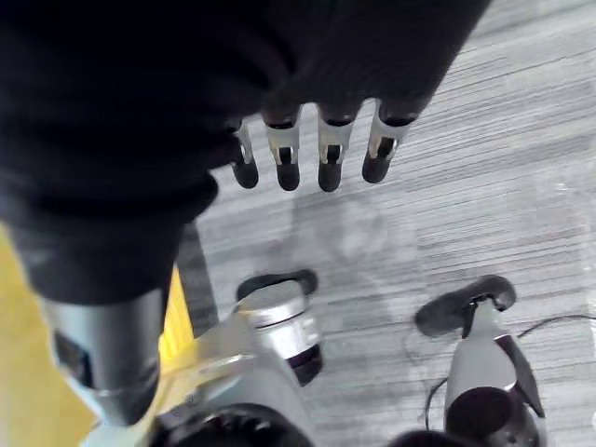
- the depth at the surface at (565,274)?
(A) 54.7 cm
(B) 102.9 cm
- (A) 54.7 cm
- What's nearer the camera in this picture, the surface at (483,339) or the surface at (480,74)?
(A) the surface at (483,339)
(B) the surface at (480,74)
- (A) the surface at (483,339)
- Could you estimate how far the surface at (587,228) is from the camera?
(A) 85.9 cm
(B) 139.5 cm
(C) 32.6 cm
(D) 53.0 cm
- (D) 53.0 cm
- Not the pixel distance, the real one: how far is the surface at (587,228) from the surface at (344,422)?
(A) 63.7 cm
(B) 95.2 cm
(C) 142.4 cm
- (A) 63.7 cm
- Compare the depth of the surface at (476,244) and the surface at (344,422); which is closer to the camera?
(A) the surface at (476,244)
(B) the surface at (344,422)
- (A) the surface at (476,244)
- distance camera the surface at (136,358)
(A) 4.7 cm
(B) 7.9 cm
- (B) 7.9 cm
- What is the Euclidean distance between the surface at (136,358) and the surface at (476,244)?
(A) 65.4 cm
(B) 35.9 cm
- (A) 65.4 cm
